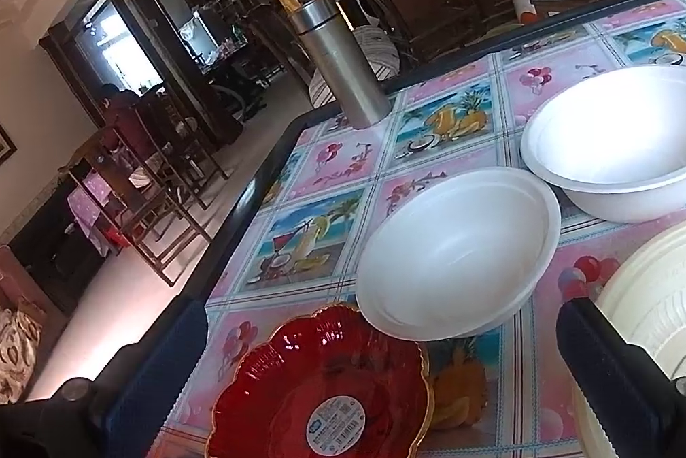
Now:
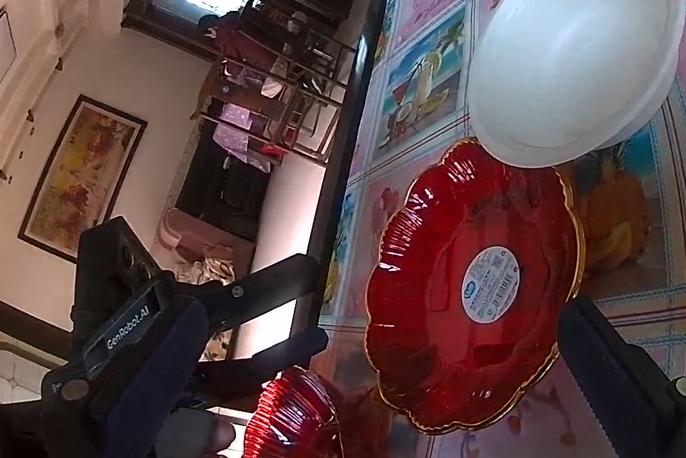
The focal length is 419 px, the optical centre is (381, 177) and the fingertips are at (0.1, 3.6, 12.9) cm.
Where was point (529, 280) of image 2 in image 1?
[373, 429]
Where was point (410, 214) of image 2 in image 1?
[272, 350]
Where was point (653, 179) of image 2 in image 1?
[495, 368]
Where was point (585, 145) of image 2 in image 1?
[443, 333]
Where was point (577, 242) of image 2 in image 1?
[427, 402]
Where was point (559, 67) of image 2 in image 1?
[435, 266]
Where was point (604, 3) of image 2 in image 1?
[488, 227]
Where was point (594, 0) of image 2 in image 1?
[481, 222]
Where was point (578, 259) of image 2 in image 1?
[426, 415]
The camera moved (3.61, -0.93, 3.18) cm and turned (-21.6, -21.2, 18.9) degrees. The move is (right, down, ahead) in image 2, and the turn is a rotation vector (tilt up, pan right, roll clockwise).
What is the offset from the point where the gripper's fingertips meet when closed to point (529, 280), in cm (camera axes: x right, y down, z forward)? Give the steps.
Same point in image 1: (373, 429)
Lens distortion: too large to triangulate
Depth by eye ≈ 18.8 cm
Right of the camera ≈ 7.1 cm
Down from the camera ≈ 4.9 cm
From the fingertips = (right, down, depth) − fingertips = (7.1, 4.9, 18.8) − (0.1, 3.6, 12.9) = (7.0, 1.3, 5.9) cm
If I closed now, would that point be between the fingertips? no
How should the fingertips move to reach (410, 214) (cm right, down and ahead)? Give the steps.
Same point in image 1: (272, 350)
Lens distortion: too large to triangulate
Depth by eye ≈ 25.8 cm
Right of the camera = (x − centre x) × depth ÷ focal length = (410 − 381) × 25.8 ÷ 419 = 1.8 cm
Down from the camera = (y − centre y) × depth ÷ focal length = (214 − 177) × 25.8 ÷ 419 = 2.3 cm
From the fingertips = (right, down, depth) − fingertips = (1.8, 2.3, 25.8) − (0.1, 3.6, 12.9) = (1.7, -1.3, 12.9) cm
If I closed now, would that point be between the fingertips? no
